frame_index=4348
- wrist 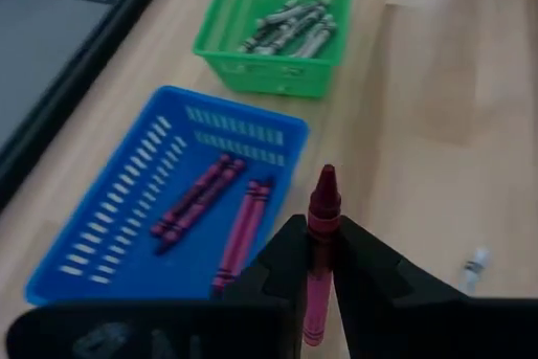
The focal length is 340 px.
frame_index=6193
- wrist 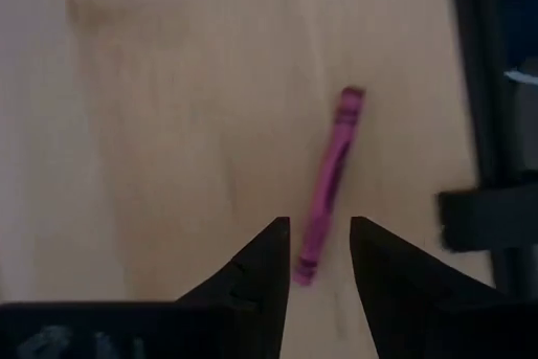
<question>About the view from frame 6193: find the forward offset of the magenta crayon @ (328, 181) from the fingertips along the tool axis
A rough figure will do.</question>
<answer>Roughly 0.03 metres</answer>
